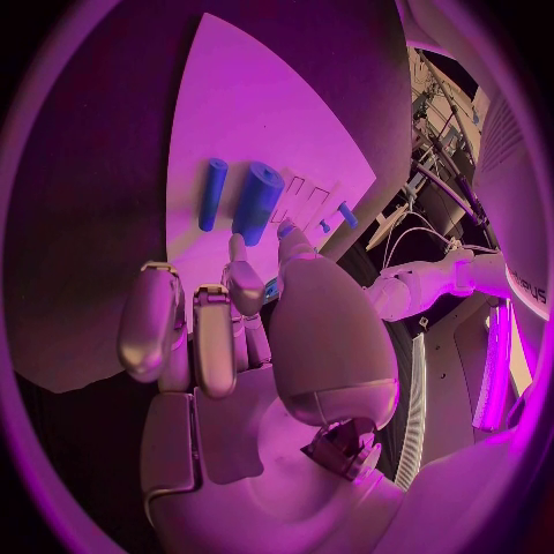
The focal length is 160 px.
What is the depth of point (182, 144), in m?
0.077
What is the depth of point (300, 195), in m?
0.170
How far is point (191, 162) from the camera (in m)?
0.089
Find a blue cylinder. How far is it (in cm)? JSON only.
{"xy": [262, 189], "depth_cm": 11.0}
